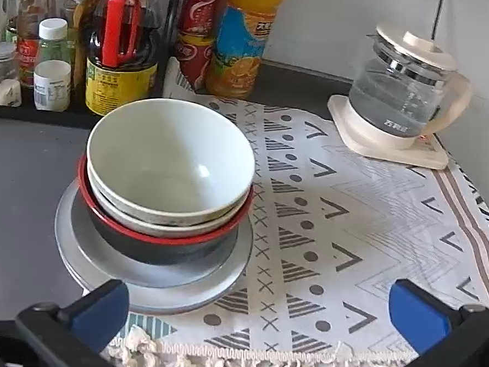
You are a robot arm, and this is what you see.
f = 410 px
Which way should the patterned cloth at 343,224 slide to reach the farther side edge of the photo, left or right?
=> left
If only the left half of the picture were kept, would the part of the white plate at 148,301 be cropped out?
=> no
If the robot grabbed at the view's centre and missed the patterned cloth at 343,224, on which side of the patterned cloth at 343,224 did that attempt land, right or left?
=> left
